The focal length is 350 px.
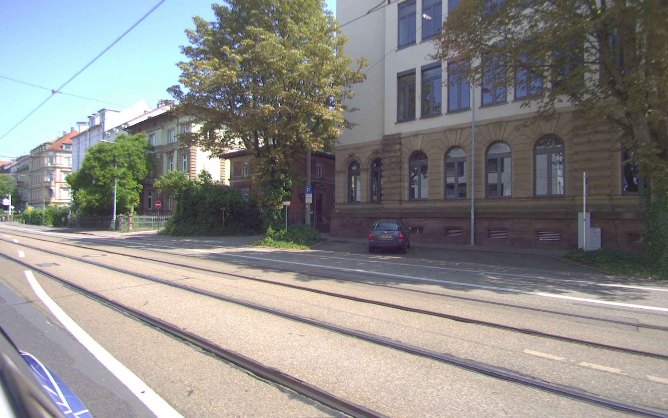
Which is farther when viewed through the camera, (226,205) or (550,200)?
(226,205)

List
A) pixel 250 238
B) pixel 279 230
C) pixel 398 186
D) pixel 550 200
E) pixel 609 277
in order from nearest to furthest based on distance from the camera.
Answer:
pixel 609 277 < pixel 550 200 < pixel 279 230 < pixel 398 186 < pixel 250 238

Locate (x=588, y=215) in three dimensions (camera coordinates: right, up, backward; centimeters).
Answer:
(995, -27, -1332)

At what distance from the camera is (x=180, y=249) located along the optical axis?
15.0 m

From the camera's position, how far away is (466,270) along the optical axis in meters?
9.95

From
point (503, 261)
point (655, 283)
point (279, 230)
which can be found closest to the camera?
point (655, 283)

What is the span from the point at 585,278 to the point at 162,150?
43.0 m

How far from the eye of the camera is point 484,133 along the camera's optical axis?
18295 mm

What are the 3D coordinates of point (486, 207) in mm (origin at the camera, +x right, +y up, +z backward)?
(8170, -5, -17985)

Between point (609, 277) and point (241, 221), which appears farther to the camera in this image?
point (241, 221)

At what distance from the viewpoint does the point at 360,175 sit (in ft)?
78.9

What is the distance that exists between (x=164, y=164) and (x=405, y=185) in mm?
31676

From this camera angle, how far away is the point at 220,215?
2654cm

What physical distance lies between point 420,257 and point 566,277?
208 inches

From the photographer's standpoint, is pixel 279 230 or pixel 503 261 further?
pixel 279 230

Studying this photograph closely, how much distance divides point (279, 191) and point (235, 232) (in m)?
8.61

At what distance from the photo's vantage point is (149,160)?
39559mm

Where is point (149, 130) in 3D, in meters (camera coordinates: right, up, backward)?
(-22.30, 9.35, -43.14)

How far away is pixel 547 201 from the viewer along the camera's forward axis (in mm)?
16400

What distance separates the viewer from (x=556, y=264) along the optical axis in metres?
11.2

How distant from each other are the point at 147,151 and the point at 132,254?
3536cm

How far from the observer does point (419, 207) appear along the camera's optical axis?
2037 centimetres

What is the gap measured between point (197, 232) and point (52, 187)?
237 ft
